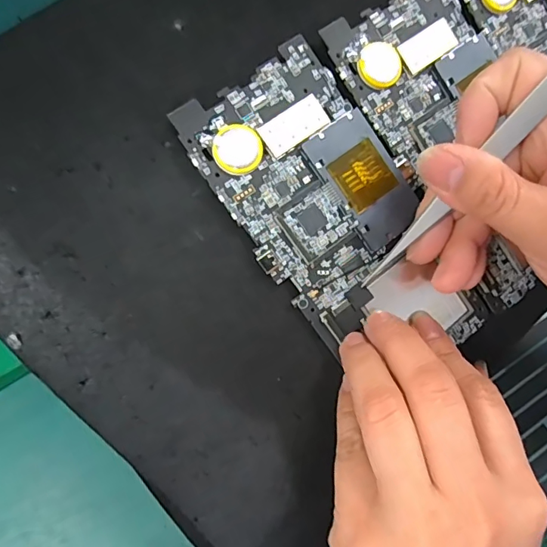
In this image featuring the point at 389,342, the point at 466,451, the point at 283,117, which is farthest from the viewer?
the point at 283,117

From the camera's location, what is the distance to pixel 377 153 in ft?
0.680

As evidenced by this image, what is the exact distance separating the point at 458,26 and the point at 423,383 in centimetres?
17.1

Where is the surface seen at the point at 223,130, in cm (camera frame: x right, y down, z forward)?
(-2.0, -6.0, 19.9)

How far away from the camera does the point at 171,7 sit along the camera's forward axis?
0.207 meters

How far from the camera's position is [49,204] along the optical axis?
198 mm

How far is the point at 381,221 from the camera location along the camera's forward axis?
20.9cm

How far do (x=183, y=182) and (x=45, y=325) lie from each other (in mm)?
78

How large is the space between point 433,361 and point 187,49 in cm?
16.4

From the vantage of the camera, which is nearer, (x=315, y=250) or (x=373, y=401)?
(x=373, y=401)

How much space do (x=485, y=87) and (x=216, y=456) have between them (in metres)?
0.182

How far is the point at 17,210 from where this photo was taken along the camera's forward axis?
198 mm

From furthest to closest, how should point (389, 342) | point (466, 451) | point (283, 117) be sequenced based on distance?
point (283, 117) → point (389, 342) → point (466, 451)

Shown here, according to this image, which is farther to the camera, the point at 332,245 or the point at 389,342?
the point at 332,245

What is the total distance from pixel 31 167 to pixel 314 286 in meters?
0.121

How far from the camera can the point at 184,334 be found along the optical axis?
0.203 meters

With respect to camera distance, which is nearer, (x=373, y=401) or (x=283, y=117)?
(x=373, y=401)

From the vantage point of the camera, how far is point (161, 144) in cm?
20.6

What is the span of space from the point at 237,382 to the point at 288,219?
7.3cm

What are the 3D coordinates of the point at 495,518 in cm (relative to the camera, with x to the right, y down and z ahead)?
(7.1, 7.8, 14.6)

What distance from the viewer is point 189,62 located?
0.207m

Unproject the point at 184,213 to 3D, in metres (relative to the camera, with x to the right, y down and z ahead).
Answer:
(-0.037, -0.026, 0.206)

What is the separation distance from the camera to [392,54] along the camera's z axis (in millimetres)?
208
